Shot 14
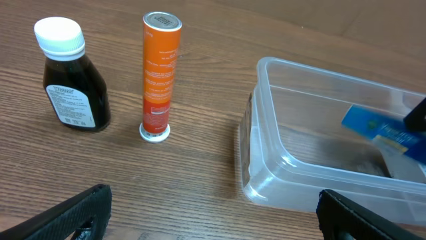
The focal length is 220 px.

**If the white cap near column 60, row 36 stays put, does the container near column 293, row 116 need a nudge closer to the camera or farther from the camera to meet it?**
closer

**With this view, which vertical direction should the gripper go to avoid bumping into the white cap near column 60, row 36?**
down

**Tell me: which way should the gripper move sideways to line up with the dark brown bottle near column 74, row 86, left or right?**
left

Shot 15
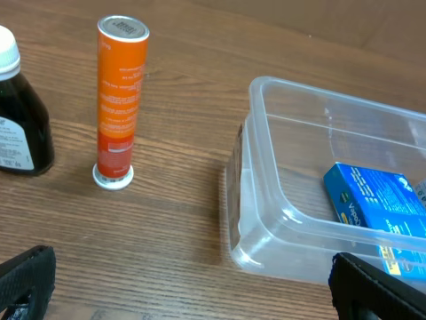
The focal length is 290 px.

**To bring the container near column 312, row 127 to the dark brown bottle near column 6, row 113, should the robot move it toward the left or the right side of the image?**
left

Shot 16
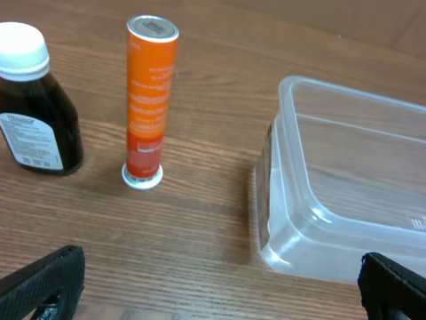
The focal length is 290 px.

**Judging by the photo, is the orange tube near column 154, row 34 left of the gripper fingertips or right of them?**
left

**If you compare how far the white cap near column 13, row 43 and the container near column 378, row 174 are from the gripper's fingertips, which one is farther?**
the container

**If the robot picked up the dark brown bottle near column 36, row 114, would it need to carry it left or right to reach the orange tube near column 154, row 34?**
right

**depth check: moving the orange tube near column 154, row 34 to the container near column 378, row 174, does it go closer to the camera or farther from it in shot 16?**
farther

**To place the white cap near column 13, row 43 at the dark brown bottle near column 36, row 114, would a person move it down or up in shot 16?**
down

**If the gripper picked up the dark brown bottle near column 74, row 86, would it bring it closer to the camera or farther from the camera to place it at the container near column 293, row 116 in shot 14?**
farther

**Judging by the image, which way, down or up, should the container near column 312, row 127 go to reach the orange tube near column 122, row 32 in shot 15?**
up

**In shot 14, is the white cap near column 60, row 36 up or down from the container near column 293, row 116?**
up

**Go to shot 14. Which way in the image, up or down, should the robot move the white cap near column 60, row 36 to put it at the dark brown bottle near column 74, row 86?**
down

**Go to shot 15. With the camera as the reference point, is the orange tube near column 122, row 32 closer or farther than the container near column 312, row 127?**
closer

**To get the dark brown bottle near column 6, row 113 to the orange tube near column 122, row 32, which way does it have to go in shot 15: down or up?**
up

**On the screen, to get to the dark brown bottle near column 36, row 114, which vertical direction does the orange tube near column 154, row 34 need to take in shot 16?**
down

